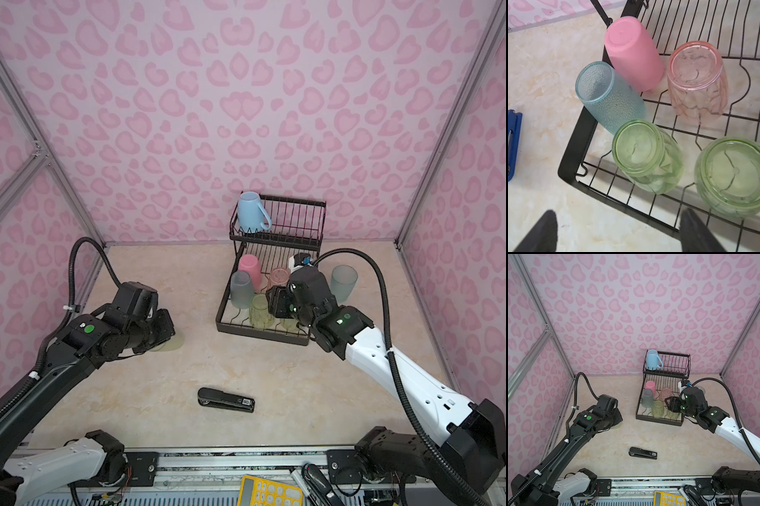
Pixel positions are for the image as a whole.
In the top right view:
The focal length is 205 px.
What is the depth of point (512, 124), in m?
0.484
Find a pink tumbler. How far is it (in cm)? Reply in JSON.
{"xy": [634, 53], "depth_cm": 28.1}
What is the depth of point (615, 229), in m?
0.319
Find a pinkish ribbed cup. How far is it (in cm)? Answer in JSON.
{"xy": [697, 79], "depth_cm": 23.7}
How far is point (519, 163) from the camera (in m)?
0.453
